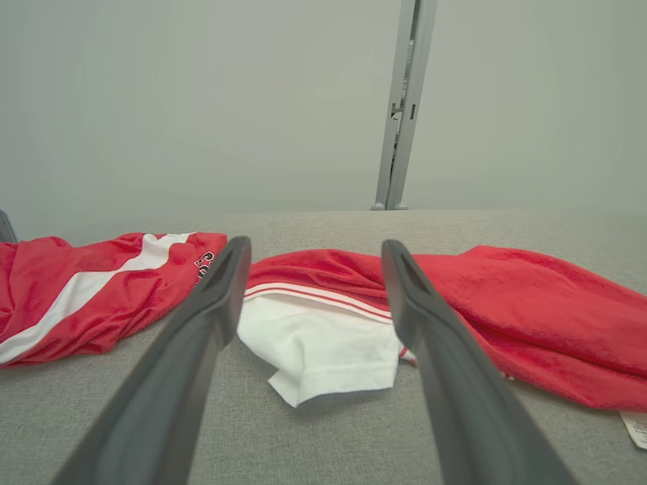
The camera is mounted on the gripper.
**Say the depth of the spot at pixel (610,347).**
About 263 mm.

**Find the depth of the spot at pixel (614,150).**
It's roughly 919 mm from the lens.

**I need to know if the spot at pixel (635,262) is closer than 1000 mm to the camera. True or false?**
true

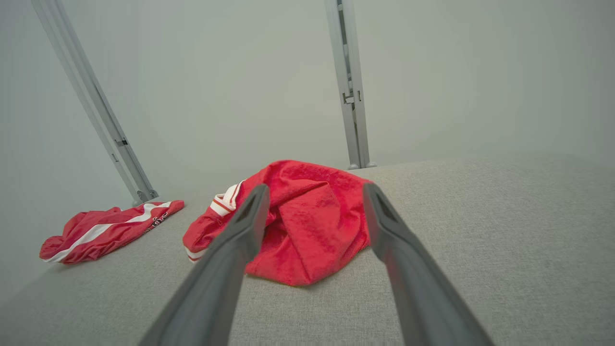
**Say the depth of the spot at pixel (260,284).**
About 290 mm.

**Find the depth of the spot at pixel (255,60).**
It's roughly 808 mm from the lens.

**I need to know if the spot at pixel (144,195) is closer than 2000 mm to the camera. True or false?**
true

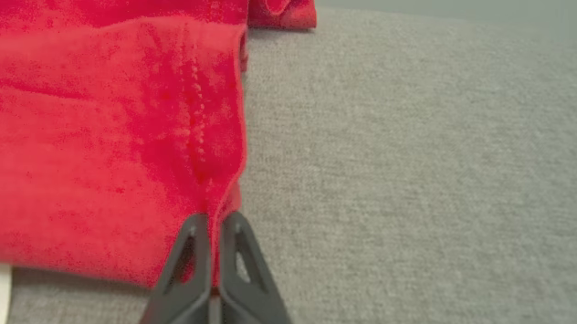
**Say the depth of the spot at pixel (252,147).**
About 148 mm.

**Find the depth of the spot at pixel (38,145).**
It's roughly 110 mm from the lens.

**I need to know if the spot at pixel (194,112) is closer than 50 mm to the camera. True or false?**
false

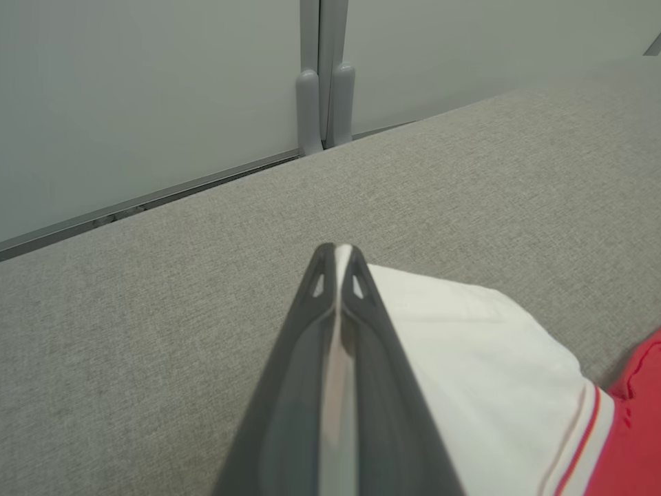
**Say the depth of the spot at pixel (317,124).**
About 605 mm.

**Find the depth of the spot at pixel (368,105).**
It's roughly 637 mm from the lens.

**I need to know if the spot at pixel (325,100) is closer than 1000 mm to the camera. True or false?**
true

